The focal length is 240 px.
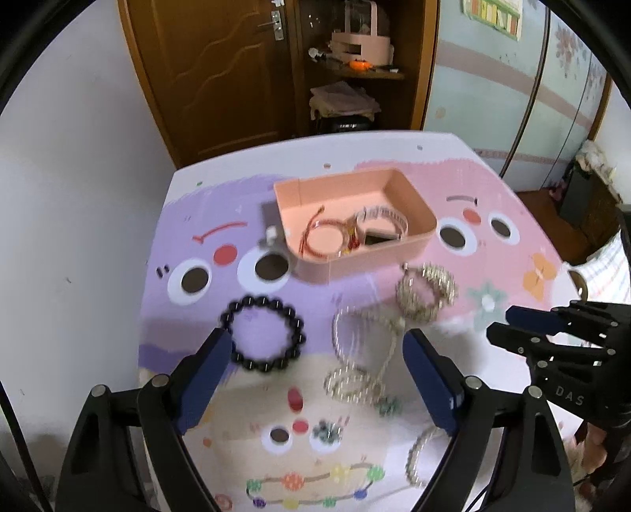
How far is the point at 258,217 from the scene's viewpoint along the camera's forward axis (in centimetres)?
33.0

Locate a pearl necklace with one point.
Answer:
[355, 354]

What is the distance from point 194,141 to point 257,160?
1222mm

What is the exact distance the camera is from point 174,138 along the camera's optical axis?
3.879ft

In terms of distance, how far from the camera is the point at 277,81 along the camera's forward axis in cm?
107.4

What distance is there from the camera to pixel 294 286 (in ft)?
0.883

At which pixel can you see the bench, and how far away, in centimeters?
(394, 154), 40.6 centimeters

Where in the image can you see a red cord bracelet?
(322, 240)

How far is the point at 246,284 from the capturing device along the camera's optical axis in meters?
0.273

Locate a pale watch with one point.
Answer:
(380,226)

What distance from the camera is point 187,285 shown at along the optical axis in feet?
0.905

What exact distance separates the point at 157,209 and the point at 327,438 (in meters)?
1.329

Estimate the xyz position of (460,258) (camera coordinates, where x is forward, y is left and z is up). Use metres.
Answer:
(0.277, -0.192, 0.012)

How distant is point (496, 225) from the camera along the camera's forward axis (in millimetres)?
307

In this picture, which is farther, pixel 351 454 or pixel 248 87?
pixel 248 87

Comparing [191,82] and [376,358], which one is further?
[191,82]

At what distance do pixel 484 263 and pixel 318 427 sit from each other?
0.285 metres

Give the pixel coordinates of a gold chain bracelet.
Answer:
(426, 291)

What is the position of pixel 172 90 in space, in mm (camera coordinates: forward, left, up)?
(923, 798, 1001)

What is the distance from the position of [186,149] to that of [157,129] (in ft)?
0.859

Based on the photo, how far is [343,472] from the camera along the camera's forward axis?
0.532 ft

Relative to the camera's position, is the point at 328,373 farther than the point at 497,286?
No

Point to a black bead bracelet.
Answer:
(262, 335)
